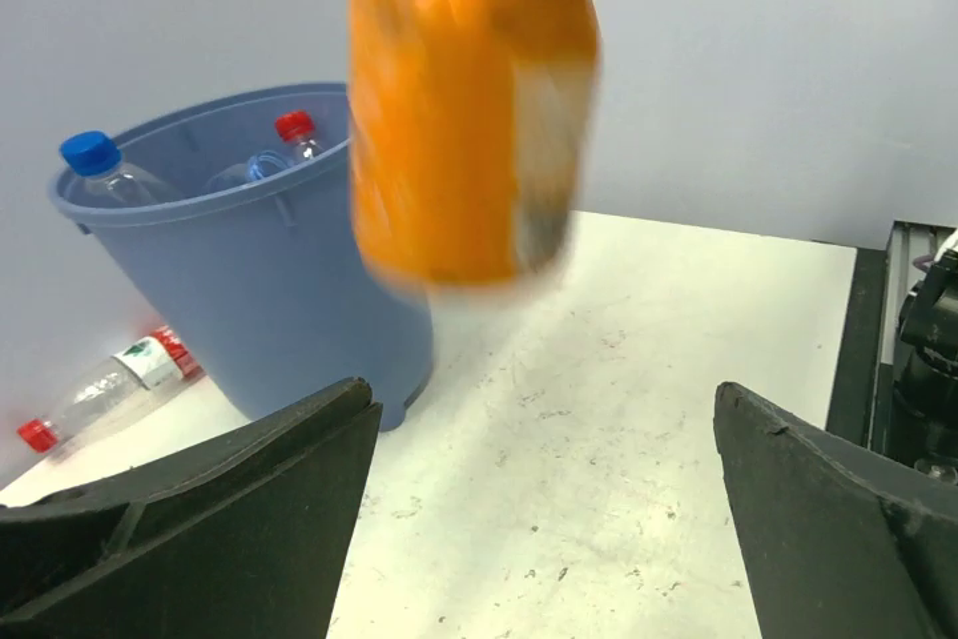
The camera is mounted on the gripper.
Relative to the jaws, the side-to-side position of the bin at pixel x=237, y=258 is 21 cm left.
The side of the gripper that the orange bottle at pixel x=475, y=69 is on is the left.
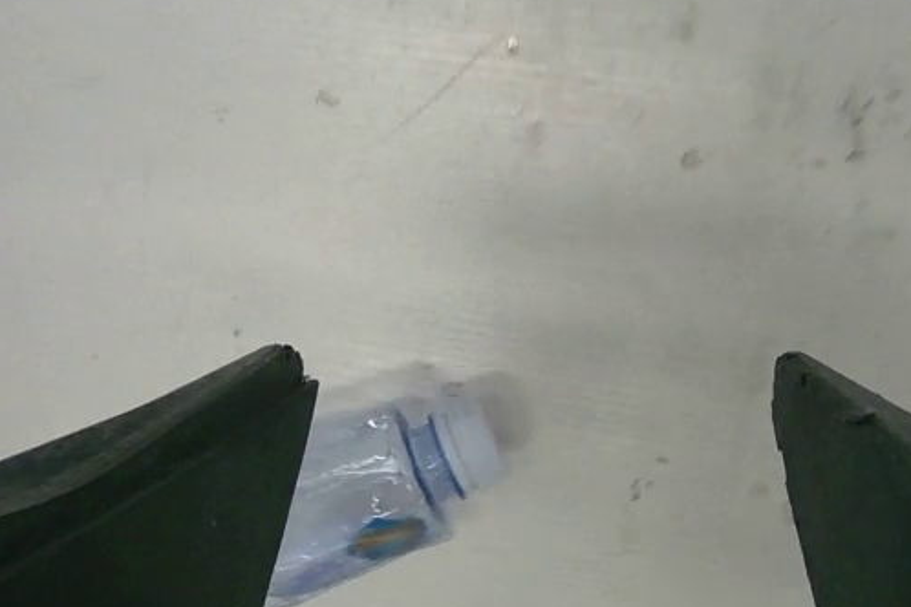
Relative to the jaws, the side-to-side position of the bottle is 5 cm left.
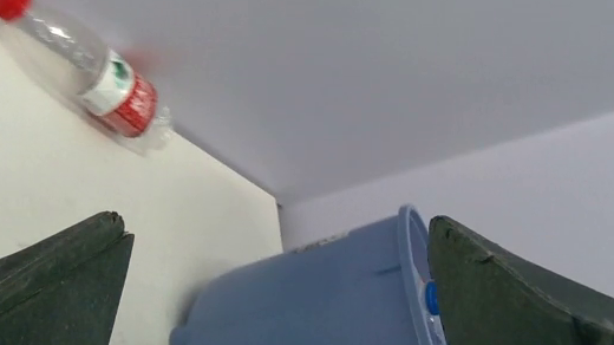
Relative to the jaws, the side-to-side position of the bottle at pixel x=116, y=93 is 17 cm left.
